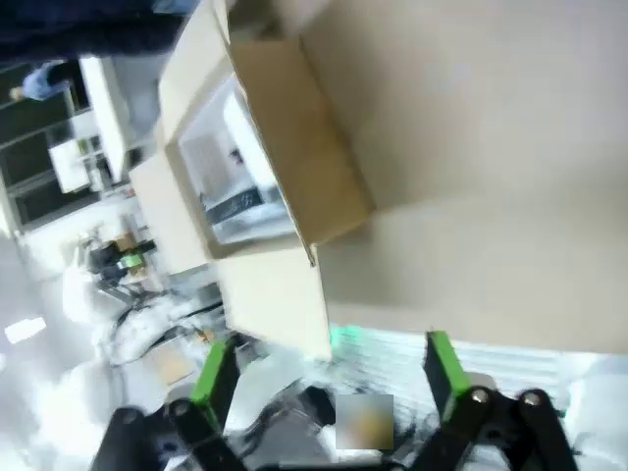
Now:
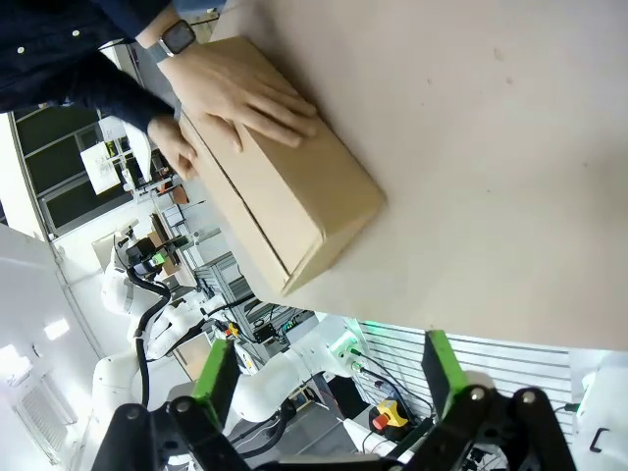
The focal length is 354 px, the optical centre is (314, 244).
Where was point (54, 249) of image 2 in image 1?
[19, 247]
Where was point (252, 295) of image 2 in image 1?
[220, 303]
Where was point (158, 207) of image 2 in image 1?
[125, 209]
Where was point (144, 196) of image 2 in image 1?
[112, 198]
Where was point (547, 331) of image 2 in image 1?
[546, 335]
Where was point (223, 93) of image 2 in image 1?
moved
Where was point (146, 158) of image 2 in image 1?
[119, 158]
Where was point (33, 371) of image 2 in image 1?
out of view
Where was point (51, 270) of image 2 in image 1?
[16, 269]
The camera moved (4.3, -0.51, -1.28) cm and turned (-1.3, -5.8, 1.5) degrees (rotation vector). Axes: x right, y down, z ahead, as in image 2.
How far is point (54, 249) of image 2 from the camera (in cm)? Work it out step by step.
Match in image 1: (19, 247)
Lens distortion: too large to triangulate
Depth ≈ 446.6 cm
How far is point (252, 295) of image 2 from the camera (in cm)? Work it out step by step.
Match in image 1: (220, 303)
Lens distortion: small
Corrected for the turn = (220, 303) rotated by (1.3, 5.8, -1.5) degrees = (259, 296)
Parallax in x = 259 - 252 = 7 px, too small to triangulate
Depth ≈ 241.0 cm
